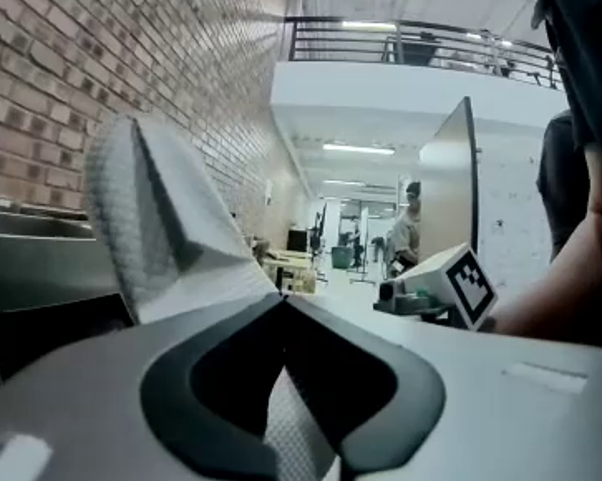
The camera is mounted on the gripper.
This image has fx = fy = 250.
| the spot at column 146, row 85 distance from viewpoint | 0.77 m |
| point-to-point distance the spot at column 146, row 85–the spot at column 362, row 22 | 3.32 m |
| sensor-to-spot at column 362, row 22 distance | 2.56 m |
